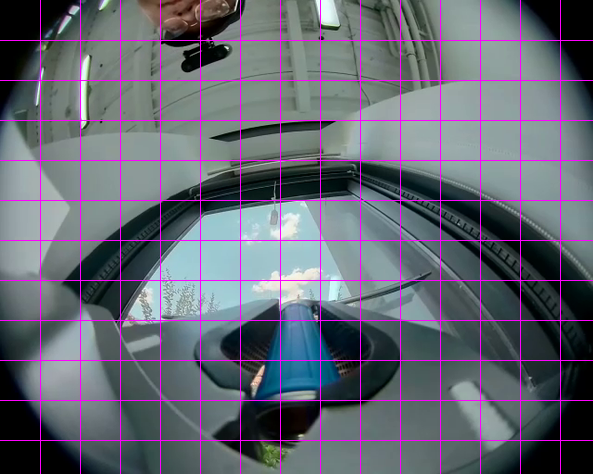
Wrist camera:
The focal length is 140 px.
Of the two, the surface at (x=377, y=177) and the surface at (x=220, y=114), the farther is the surface at (x=220, y=114).
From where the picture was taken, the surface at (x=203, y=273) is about 30.4 cm away.
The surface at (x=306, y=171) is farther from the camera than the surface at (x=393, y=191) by 19.1 cm.
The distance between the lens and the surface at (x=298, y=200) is 57.9 cm.
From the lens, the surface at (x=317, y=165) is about 118.5 cm away.
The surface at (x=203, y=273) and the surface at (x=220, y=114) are 160.3 cm apart.
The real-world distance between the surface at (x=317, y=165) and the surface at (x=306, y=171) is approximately 78.5 cm.
